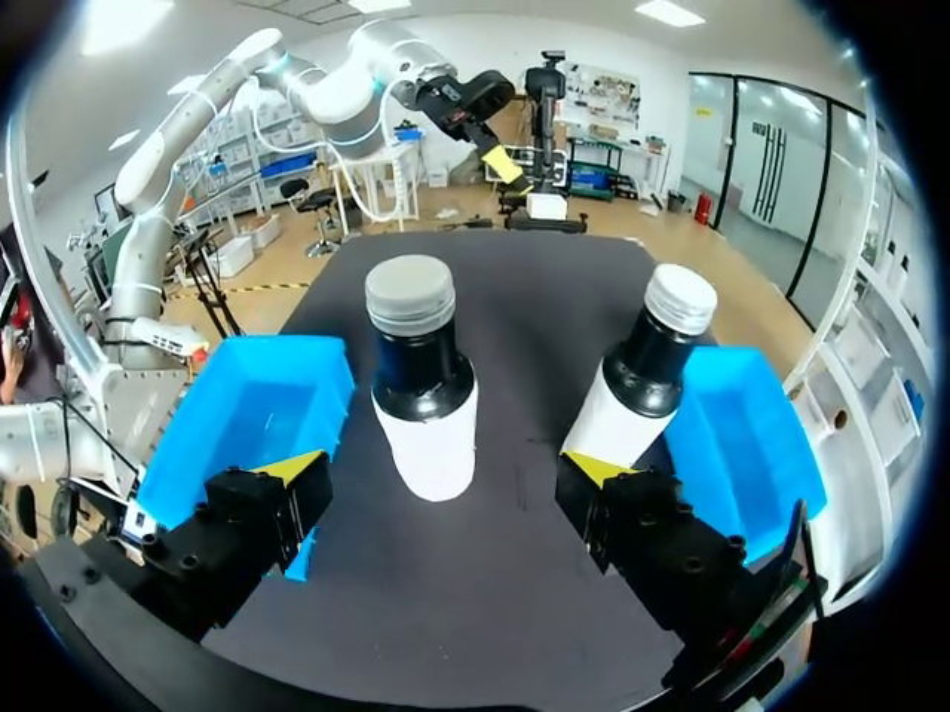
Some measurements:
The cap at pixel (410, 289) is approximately 38 mm in width.
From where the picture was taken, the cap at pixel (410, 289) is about 128 mm away.
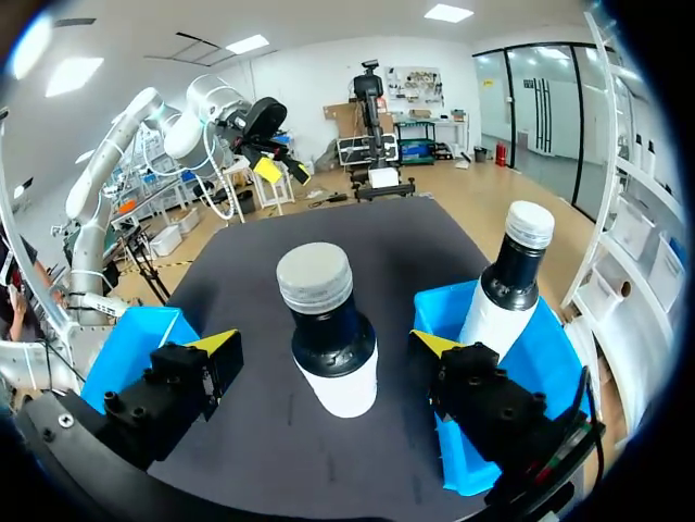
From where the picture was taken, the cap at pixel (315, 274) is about 114 mm away.
